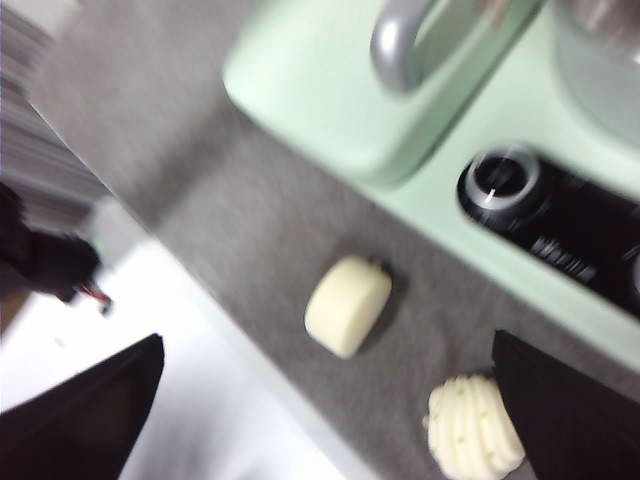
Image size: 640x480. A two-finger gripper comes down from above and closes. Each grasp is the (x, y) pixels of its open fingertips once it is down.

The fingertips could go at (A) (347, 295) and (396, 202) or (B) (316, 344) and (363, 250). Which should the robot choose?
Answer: B

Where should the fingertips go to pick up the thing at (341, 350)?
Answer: [[317, 280], [399, 338]]

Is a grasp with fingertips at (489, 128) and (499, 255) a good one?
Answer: Yes

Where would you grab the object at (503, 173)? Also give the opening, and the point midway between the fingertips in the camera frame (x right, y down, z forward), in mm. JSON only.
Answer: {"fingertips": [[497, 142], [503, 237]], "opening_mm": 53, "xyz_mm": [90, -26, 236]}

